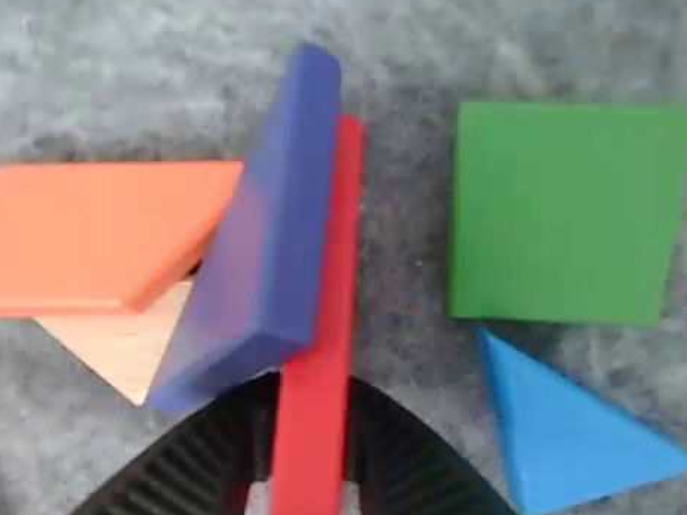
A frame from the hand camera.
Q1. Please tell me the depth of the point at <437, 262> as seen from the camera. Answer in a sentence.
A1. It's roughly 12.2 cm from the lens.

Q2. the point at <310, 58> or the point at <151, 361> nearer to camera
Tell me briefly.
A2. The point at <310, 58>, I think.

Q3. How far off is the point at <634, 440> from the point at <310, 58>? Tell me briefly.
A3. approx 8.3 cm

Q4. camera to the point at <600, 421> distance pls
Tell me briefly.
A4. Maybe 11.5 cm.

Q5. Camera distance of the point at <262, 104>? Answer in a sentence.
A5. The camera is 11.7 cm from the point at <262, 104>.

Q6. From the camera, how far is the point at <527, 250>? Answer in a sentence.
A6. It's about 11.1 cm away.

